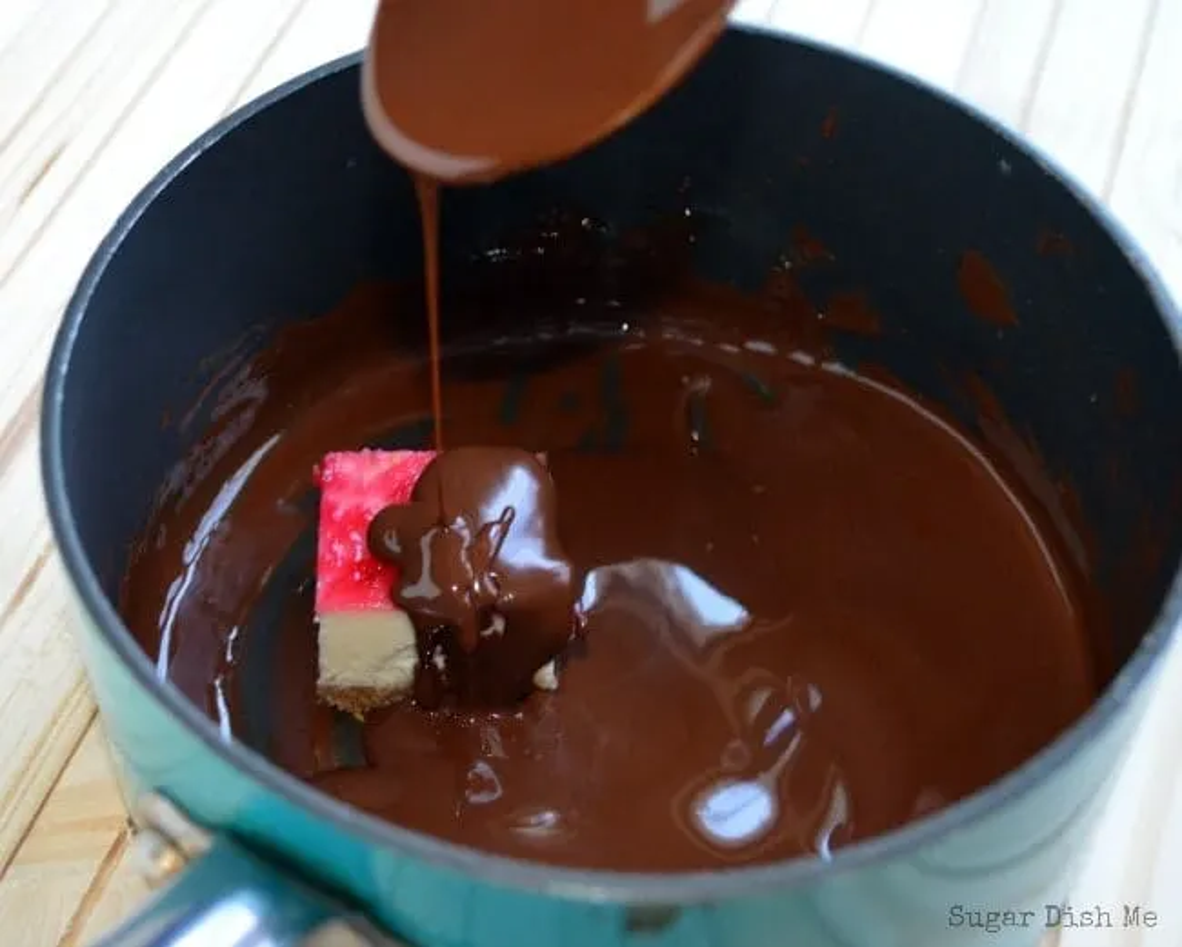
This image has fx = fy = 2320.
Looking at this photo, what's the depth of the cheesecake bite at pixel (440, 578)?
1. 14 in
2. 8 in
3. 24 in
1. 14 in
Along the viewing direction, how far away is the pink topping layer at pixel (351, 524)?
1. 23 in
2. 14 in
2. 14 in
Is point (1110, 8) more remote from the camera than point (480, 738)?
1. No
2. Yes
2. Yes
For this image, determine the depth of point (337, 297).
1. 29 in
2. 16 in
2. 16 in
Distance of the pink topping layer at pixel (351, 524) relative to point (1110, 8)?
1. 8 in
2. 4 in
1. 8 in
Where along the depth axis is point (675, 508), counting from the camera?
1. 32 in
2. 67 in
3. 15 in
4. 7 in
3. 15 in
